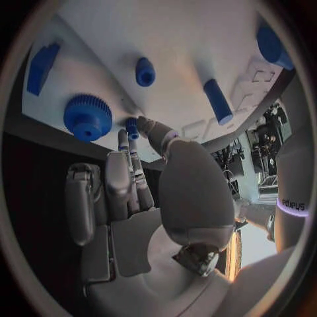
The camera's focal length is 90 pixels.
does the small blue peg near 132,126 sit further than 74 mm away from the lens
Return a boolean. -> true
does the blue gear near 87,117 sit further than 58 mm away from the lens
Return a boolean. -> true
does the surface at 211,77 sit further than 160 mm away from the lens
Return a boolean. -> false
